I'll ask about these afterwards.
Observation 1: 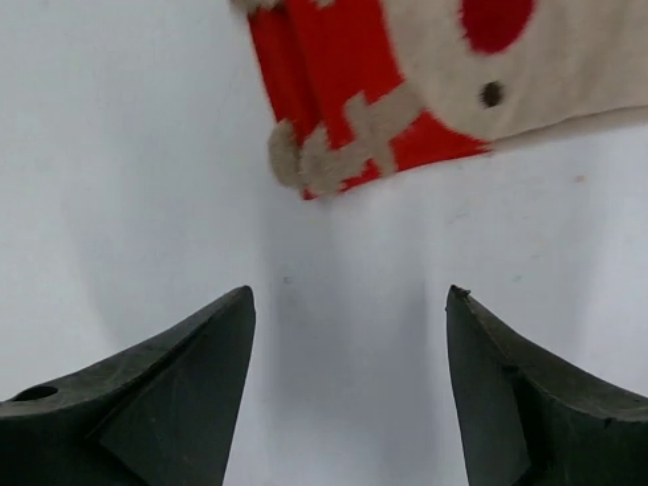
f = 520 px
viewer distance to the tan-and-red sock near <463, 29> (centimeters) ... 13.4
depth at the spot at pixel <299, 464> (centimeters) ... 21.5
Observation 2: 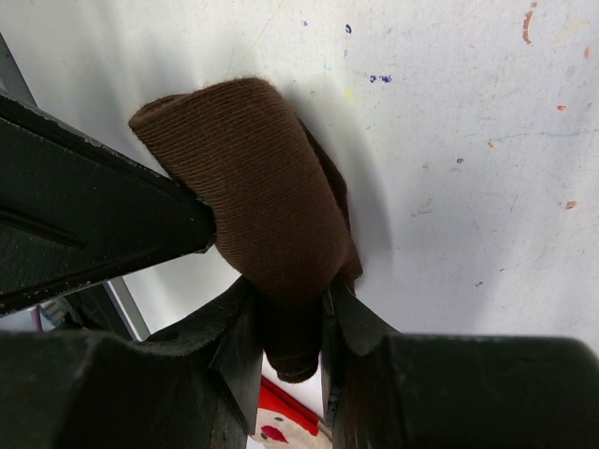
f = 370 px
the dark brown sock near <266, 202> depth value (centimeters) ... 9.7
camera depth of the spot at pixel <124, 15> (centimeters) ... 13.2
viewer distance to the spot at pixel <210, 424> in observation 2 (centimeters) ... 6.8
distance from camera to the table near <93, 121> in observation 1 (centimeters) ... 15.7
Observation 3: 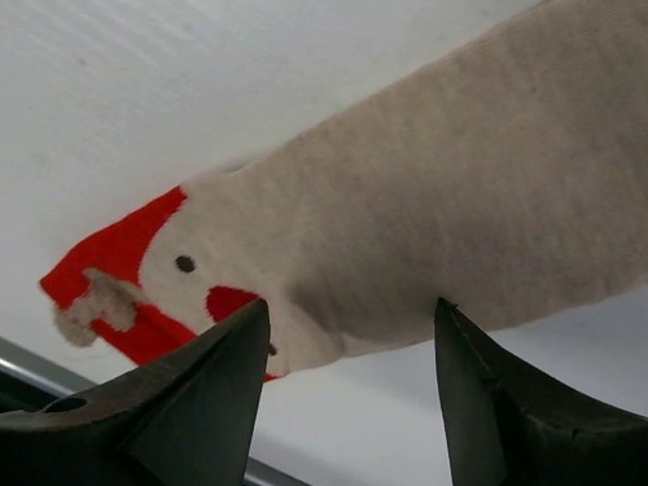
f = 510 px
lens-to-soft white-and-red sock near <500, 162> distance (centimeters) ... 12.5
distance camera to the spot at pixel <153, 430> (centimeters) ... 7.4
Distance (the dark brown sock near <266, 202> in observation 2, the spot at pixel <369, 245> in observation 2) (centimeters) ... 5.7
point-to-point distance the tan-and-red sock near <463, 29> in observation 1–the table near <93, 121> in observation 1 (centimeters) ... 10.8
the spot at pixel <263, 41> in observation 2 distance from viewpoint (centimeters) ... 11.4
